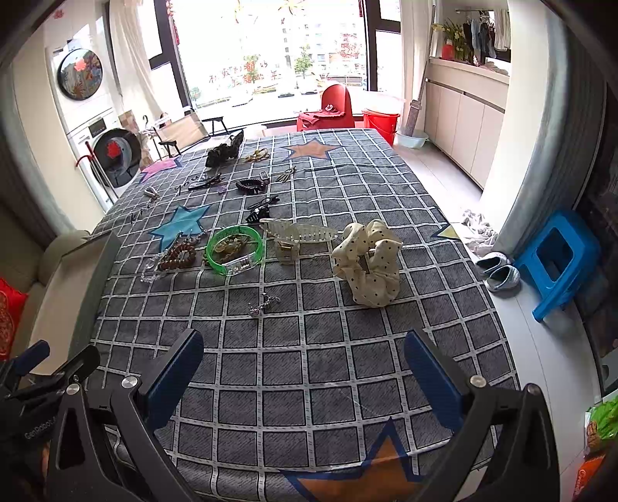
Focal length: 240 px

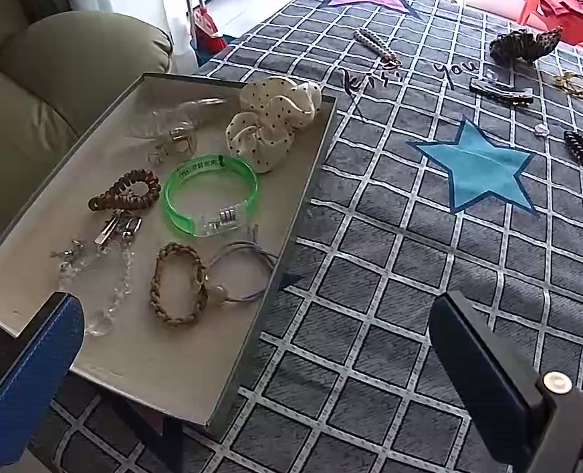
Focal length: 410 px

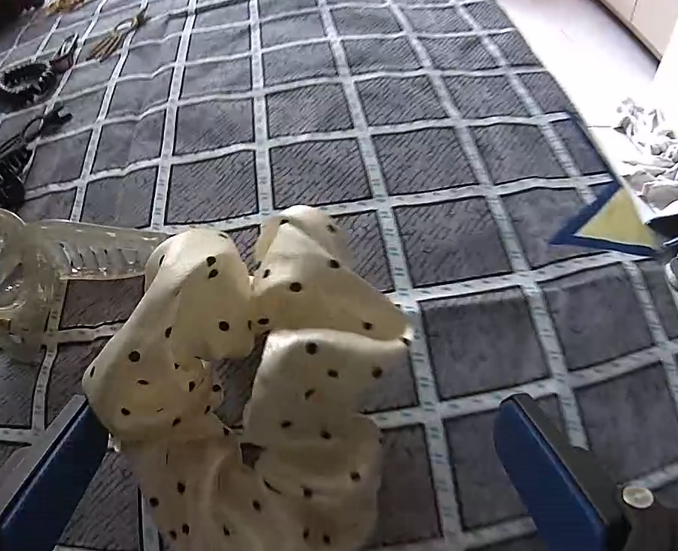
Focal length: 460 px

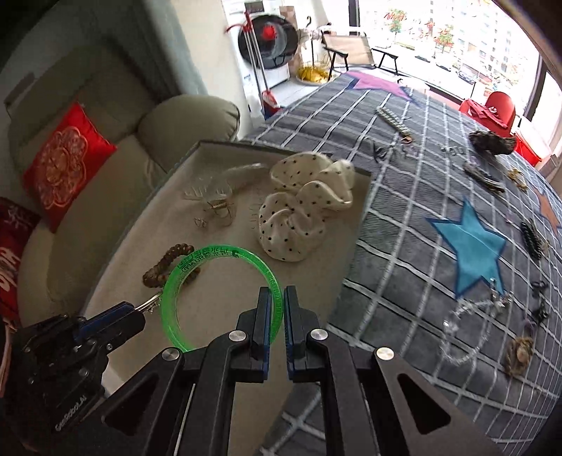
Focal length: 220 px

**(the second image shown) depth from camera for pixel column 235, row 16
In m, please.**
Roughly 1.696 m from the viewpoint.

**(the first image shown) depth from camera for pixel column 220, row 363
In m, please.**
Around 0.214 m.

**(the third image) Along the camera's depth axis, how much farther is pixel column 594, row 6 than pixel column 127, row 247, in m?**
Close to 1.149 m.

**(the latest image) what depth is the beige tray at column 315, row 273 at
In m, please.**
It's roughly 0.170 m from the lens.

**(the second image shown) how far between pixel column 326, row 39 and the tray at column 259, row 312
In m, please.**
Approximately 0.395 m.

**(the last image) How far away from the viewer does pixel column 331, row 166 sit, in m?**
0.157 m or so.

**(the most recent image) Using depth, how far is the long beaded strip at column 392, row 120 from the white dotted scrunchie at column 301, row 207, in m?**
Around 0.247 m.

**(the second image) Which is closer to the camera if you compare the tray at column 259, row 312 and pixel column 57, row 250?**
The tray at column 259, row 312, I think.

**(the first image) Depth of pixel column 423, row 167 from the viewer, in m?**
Pixel column 423, row 167 sits about 1.520 m away.

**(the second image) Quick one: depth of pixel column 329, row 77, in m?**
0.431 m or so.

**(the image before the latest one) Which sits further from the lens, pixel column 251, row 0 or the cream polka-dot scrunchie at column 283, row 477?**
Pixel column 251, row 0 is more distant.

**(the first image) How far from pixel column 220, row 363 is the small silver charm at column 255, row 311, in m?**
Around 0.069 m.

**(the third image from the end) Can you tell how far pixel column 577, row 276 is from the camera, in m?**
Roughly 0.280 m.

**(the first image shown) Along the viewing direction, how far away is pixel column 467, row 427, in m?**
Close to 0.042 m.

